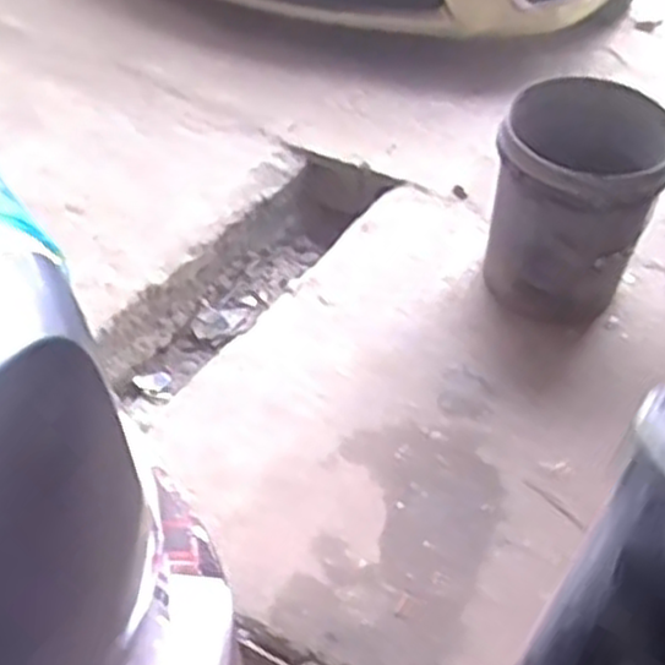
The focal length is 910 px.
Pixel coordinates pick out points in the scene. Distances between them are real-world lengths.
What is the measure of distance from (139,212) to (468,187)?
74.7 cm

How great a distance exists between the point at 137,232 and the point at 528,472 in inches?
39.61

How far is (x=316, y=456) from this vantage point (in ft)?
5.34

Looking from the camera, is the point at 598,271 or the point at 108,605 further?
the point at 598,271

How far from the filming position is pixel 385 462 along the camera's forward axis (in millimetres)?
1612

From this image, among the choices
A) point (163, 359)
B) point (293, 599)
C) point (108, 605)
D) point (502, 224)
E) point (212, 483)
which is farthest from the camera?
point (163, 359)

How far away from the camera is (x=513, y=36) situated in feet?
9.09

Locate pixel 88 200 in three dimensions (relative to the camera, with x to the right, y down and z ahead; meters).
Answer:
(-0.554, -0.301, 2.054)

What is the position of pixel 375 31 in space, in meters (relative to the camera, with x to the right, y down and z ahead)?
(0.117, -0.828, 2.524)

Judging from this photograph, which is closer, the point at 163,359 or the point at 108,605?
the point at 108,605

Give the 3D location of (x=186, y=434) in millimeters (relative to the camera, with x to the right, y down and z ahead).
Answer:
(-265, 185, 1648)

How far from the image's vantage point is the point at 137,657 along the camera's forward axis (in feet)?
2.03

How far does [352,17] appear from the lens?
8.204ft

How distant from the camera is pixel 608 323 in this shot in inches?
72.67

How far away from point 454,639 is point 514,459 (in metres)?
0.35

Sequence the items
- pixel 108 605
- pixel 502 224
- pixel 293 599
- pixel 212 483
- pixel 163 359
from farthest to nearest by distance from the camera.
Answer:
pixel 163 359
pixel 502 224
pixel 212 483
pixel 293 599
pixel 108 605

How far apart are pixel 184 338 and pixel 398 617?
862 mm

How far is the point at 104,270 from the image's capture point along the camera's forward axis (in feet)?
6.37

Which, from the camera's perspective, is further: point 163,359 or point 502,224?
point 163,359

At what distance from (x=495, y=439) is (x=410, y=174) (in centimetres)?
78.3

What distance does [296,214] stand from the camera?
2253 mm

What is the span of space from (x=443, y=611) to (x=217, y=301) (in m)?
0.94

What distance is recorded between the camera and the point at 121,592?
57.3 cm
